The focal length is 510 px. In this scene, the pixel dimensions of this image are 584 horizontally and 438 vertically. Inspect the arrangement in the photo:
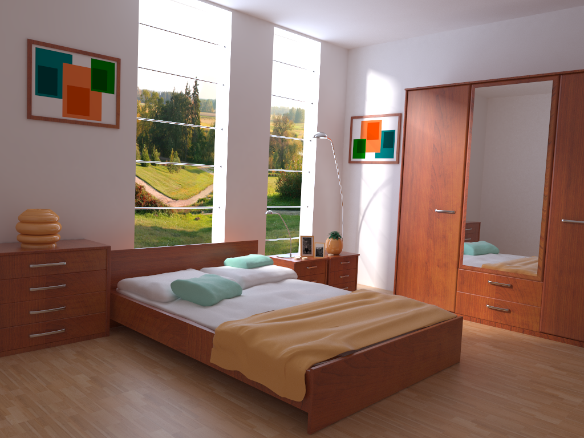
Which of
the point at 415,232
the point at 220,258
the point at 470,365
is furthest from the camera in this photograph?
the point at 415,232

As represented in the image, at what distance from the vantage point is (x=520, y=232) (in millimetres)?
3936

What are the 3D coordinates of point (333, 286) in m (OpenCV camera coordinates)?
(0.39, 0.62, 4.69)

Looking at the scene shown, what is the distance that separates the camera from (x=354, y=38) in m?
5.20

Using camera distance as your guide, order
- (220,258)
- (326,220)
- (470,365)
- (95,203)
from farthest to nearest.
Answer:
(326,220)
(220,258)
(95,203)
(470,365)

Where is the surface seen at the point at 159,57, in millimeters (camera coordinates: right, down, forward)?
(-1631, -1991, 6249)

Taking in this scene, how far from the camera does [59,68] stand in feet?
11.3

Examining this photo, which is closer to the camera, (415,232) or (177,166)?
(415,232)

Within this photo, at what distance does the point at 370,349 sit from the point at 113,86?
8.73 feet

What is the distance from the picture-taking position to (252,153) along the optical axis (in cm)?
476

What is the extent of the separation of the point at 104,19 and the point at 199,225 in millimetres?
3462

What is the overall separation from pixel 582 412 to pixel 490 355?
2.77ft

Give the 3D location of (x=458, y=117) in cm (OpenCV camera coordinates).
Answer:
(141, -85, 427)

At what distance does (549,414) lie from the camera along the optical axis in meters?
2.53

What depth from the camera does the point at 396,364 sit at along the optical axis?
8.80ft

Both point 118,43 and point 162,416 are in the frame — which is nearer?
point 162,416

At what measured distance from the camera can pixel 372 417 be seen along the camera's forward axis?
7.91 feet

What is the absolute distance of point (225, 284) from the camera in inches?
133

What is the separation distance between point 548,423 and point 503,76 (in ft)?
10.1

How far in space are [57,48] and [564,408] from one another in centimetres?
377

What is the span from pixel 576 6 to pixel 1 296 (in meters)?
4.64

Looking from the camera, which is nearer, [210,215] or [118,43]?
[118,43]

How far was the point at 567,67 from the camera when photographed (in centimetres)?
410
